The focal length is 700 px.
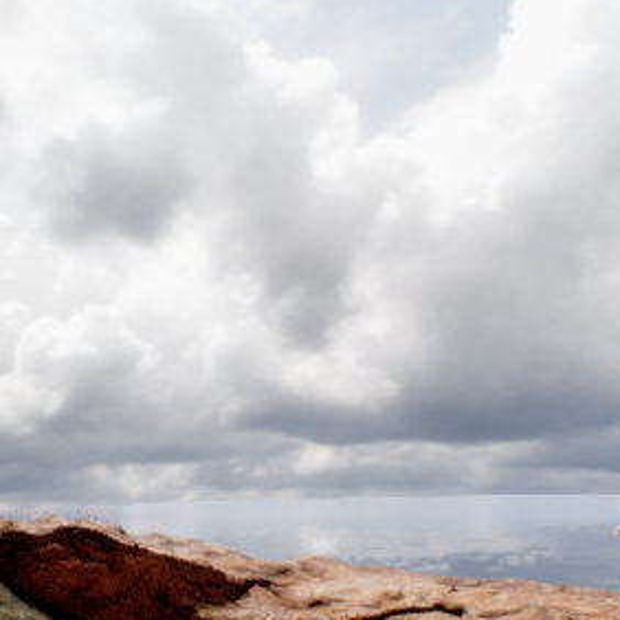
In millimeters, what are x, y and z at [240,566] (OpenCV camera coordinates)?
(-7085, 25177, 65659)

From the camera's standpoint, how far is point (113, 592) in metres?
53.6

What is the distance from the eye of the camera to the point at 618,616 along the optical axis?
74698 millimetres

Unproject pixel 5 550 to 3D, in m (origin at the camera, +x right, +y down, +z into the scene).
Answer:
(-25.20, 20.23, 52.77)

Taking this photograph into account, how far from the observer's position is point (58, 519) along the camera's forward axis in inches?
2600

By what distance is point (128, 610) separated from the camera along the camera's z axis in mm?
53015

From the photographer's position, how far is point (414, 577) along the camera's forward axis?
259 ft

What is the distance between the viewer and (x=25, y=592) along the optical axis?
51.0m

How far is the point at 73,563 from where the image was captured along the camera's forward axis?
53.9m

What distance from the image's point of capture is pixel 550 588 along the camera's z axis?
82240 mm

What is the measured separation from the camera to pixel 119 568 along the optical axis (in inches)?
2160
